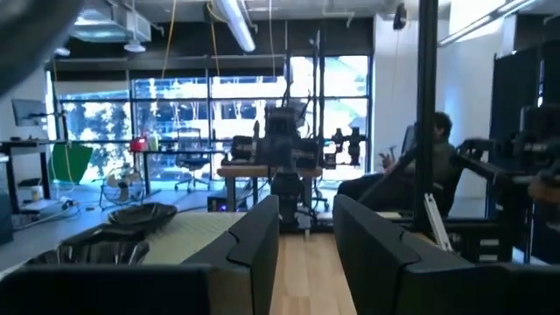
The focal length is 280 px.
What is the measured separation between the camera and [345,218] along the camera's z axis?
0.09m

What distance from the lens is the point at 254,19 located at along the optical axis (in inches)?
169.21

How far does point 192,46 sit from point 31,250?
10.828 feet

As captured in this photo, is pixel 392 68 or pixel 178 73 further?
pixel 178 73

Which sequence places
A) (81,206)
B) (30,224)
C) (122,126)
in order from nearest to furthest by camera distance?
(30,224) < (81,206) < (122,126)

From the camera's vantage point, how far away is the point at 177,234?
15.59 inches

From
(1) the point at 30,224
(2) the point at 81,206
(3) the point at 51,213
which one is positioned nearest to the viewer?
(1) the point at 30,224

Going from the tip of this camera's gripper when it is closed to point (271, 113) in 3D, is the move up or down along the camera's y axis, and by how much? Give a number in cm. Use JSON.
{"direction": "up", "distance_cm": 12.8}

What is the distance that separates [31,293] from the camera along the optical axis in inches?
1.42

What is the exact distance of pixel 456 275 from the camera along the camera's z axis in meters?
0.04

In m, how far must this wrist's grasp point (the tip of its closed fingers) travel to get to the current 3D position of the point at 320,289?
0.45

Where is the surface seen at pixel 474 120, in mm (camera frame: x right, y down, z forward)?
(2441, -506, 3556)

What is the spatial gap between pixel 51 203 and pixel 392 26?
17.334 ft

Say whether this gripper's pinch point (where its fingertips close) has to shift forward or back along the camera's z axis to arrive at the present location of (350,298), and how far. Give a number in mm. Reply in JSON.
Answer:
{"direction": "forward", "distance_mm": 359}

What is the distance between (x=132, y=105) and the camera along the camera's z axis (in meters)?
4.49

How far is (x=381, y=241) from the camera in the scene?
0.07 m

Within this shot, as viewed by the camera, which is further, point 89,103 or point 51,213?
point 89,103

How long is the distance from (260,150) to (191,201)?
3.55 m

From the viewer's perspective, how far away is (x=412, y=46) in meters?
4.01

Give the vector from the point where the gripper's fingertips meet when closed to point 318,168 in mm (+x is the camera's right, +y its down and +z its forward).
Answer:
(69, -1, 511)

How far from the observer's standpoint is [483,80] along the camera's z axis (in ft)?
11.37

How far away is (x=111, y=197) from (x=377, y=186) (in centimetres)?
436.7

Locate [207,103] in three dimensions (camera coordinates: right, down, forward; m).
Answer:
(-1.160, -0.885, 4.429)

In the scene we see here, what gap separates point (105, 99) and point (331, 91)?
3.57 m

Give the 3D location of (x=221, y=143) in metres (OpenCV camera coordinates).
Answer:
(-0.942, -0.256, 4.443)

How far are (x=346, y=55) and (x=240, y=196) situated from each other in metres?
2.85
